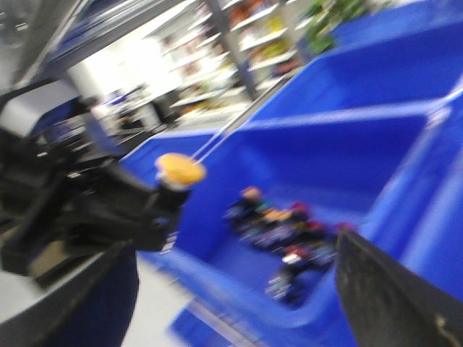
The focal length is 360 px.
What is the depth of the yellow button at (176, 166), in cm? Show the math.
True size ≈ 3.8 cm
Edge pixels: (158, 157), (201, 179)
Apparent size = √((201 - 158)² + (179 - 157)²) = 48 px
Depth = focal length · true size / apparent size = 360 · 3.8 / 48 = 28.5 cm
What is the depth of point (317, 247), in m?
0.534
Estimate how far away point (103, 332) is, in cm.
8.9
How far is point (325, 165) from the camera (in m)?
0.631
